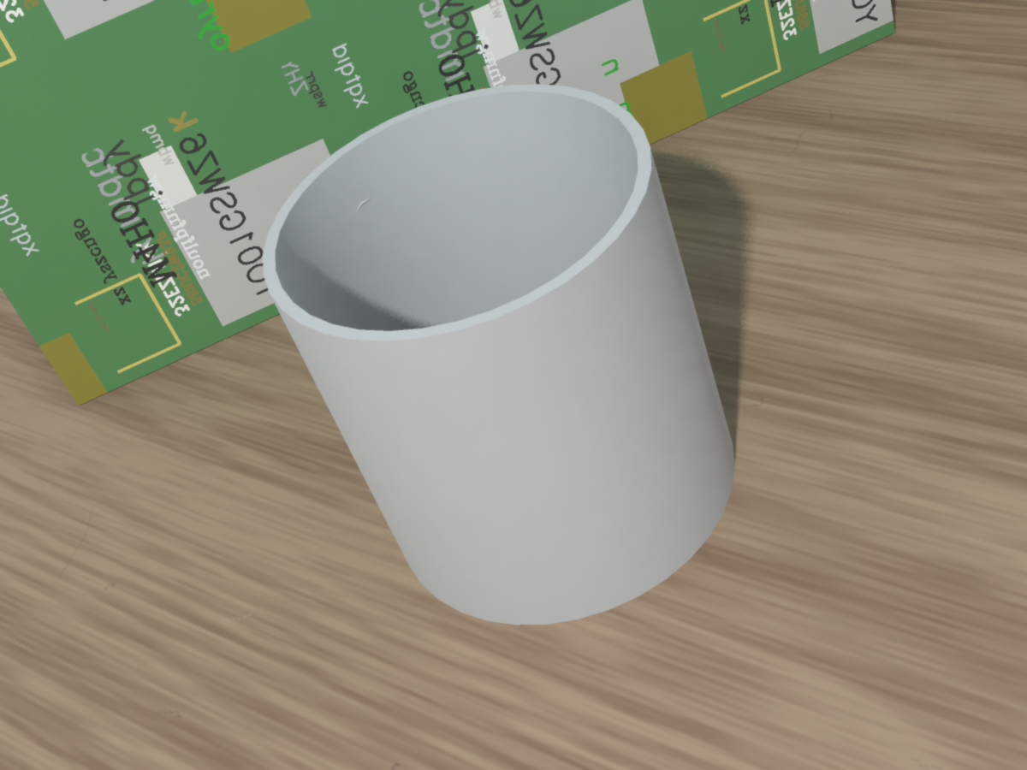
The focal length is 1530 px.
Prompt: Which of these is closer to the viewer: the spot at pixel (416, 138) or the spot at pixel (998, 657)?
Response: the spot at pixel (998, 657)

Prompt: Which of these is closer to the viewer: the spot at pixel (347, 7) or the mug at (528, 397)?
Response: the mug at (528, 397)

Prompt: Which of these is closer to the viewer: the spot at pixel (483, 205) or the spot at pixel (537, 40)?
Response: the spot at pixel (483, 205)

